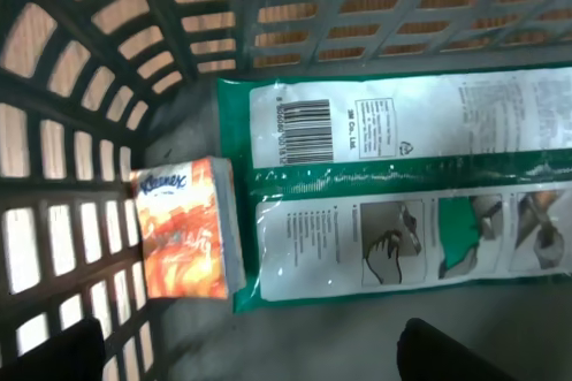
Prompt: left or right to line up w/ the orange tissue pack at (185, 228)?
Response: left

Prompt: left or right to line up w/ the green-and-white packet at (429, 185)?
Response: right

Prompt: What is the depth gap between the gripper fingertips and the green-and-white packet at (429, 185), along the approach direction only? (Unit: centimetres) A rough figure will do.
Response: 14 centimetres

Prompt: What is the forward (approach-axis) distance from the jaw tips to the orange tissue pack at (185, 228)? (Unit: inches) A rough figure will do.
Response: 4 inches

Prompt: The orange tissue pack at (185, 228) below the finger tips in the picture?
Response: no

